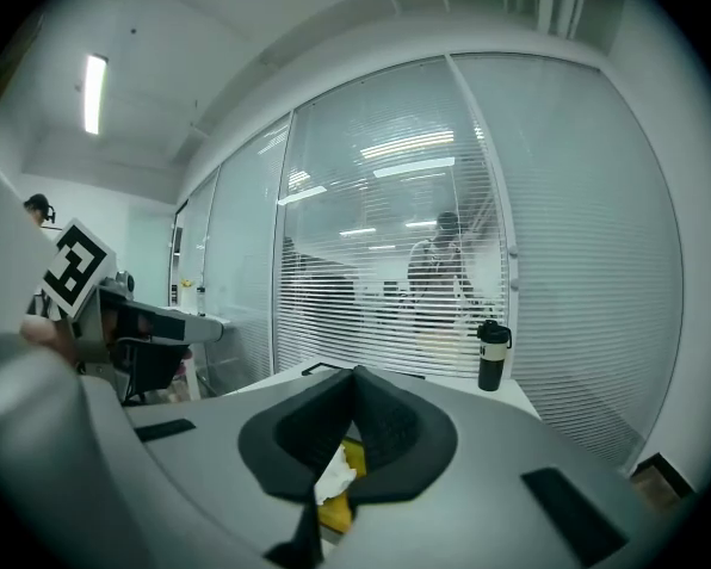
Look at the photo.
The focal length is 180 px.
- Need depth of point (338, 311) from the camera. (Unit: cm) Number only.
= 75.7
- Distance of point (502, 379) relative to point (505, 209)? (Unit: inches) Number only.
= 22.2
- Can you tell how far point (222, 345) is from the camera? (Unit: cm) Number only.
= 120.8
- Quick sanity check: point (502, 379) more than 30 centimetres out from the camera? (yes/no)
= Yes.
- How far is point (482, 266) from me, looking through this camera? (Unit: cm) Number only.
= 52.2
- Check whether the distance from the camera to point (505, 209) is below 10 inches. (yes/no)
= No.
